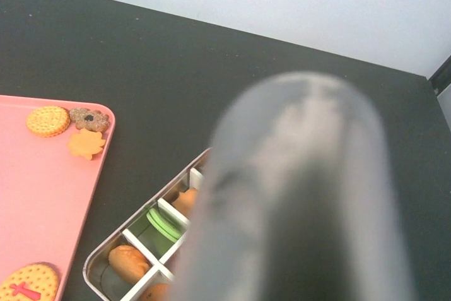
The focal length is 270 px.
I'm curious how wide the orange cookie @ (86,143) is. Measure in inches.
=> 1.6 in
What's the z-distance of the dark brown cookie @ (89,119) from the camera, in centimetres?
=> About 35.7 cm from the camera.
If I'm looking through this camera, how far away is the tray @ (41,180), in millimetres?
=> 308 mm from the camera.
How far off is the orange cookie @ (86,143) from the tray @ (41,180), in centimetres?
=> approx 6.2 cm
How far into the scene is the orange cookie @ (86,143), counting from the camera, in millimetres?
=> 330 mm, roughly.
